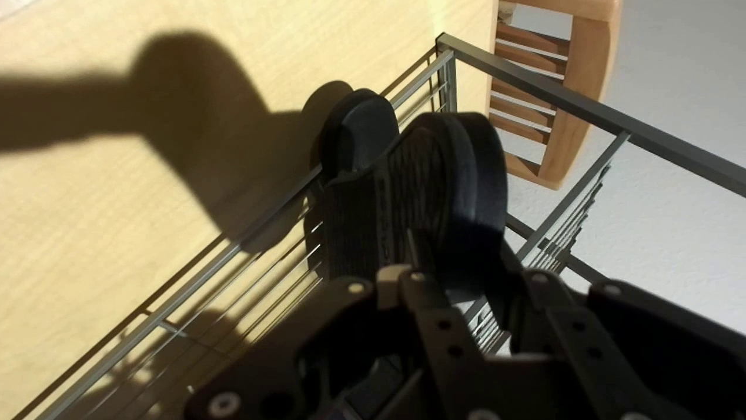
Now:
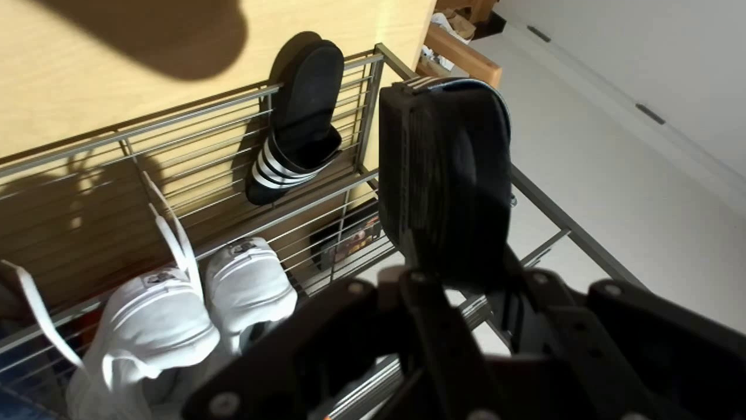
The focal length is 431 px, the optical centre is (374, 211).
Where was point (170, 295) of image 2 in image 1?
out of view
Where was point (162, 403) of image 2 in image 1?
out of view
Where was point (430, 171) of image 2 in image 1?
moved
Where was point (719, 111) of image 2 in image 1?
out of view
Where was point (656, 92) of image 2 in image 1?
out of view
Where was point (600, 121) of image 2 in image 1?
out of view
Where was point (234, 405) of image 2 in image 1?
on the gripper
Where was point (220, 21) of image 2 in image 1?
[214, 124]
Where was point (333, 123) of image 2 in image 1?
hidden
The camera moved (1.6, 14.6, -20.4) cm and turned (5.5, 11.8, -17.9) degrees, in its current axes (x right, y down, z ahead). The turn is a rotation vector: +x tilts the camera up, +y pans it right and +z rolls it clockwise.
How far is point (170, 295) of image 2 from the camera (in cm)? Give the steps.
Same point in image 1: out of view, so can't triangulate
Depth by eye: about 39.9 cm
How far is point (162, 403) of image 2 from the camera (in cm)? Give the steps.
Same point in image 1: out of view, so can't triangulate
Depth by eye: about 45.7 cm
